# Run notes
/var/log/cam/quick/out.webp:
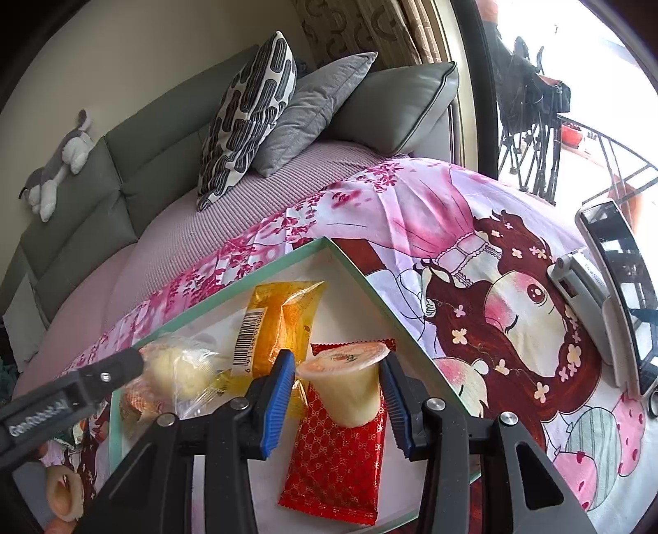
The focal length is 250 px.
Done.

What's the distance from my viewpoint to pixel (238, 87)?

35.0 cm

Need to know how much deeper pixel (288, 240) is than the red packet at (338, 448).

18.7 cm

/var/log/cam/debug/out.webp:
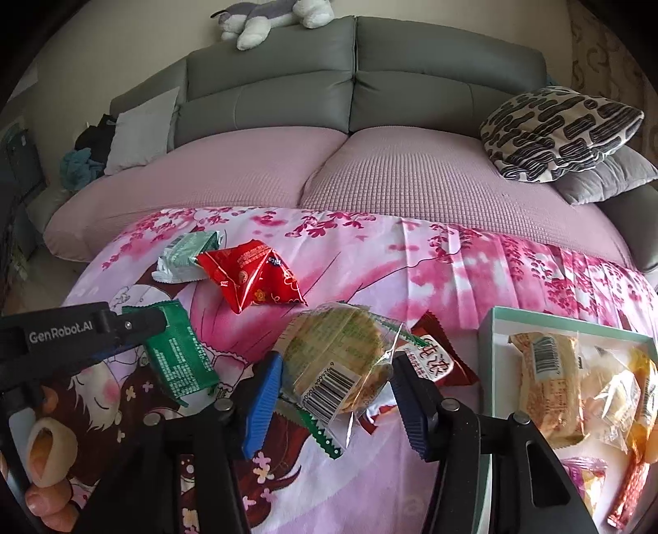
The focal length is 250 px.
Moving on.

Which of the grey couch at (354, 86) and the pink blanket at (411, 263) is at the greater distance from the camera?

the grey couch

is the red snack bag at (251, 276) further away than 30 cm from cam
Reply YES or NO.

NO

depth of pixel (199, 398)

15.5 cm

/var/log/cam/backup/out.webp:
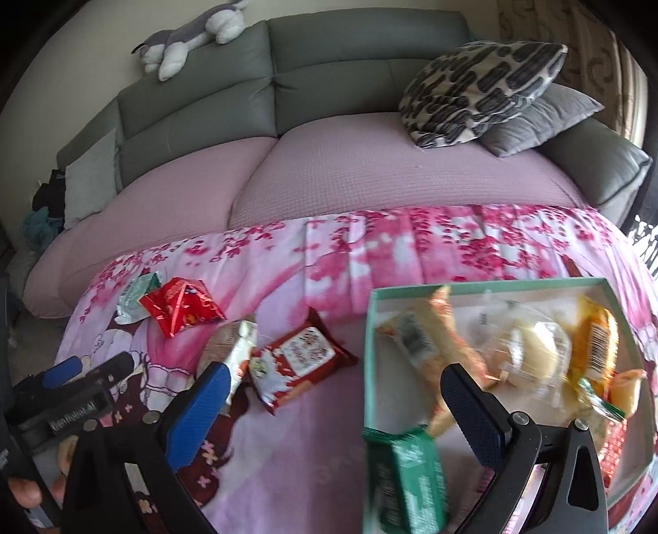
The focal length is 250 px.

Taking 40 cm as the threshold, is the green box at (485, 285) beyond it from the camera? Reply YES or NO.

NO

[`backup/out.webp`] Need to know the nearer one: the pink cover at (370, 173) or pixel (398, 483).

pixel (398, 483)

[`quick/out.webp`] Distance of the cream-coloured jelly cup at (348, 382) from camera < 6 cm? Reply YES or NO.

NO

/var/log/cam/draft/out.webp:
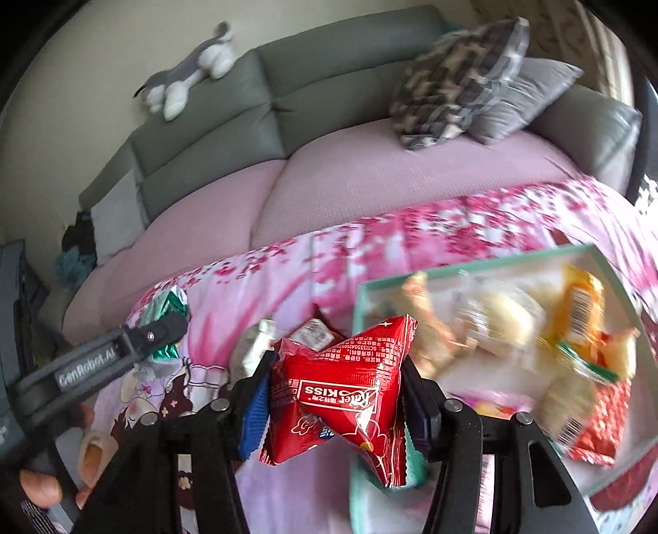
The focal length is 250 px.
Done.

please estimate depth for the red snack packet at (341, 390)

8.1 cm

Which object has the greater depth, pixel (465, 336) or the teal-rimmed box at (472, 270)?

the teal-rimmed box at (472, 270)

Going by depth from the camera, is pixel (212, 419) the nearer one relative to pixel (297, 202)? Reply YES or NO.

YES

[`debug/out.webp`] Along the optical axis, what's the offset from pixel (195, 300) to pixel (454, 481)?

-16.8 cm

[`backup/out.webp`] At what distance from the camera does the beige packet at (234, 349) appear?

17.7 cm

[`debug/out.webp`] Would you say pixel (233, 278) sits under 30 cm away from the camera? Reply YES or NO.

YES

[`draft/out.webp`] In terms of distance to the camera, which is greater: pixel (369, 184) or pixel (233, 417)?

pixel (369, 184)

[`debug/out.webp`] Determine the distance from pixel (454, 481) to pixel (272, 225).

29.6 cm

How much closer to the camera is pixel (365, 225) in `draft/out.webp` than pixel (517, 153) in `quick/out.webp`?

51.8 cm

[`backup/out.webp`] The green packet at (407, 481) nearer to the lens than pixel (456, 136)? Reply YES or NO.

YES

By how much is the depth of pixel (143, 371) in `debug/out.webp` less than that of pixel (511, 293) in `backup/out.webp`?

2.7 cm

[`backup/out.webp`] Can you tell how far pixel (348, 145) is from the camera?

44.6 cm

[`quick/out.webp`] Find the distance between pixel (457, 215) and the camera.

25.2 cm

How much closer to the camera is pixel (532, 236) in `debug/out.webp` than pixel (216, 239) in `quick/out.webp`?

11.8 cm

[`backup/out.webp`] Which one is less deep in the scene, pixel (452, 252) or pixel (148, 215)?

pixel (452, 252)

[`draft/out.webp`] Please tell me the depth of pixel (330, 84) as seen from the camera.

67.4 cm

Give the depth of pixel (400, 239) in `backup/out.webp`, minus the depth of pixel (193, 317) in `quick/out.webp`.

3.8 cm

